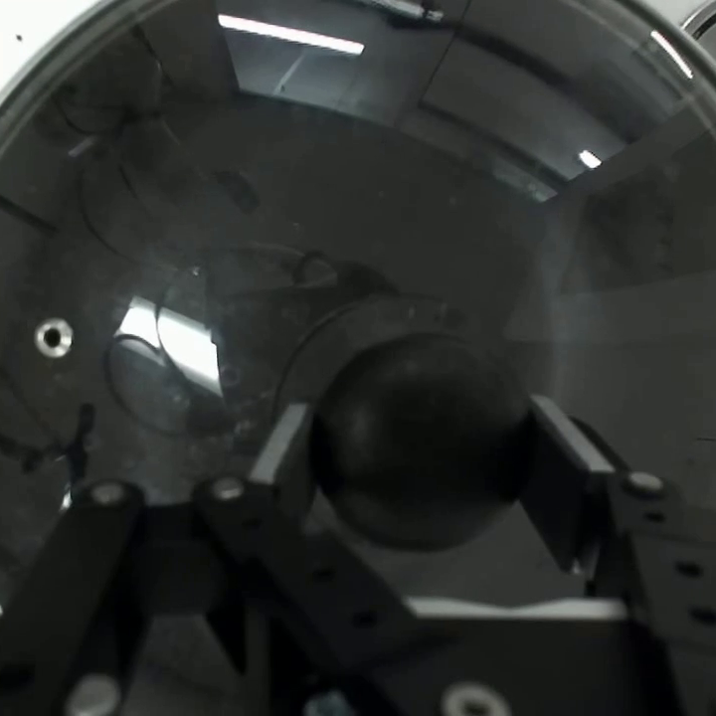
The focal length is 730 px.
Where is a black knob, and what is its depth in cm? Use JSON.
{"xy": [424, 438], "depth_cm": 15.6}
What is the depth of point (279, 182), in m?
0.208
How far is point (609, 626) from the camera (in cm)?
9.0
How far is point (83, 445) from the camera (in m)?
0.203
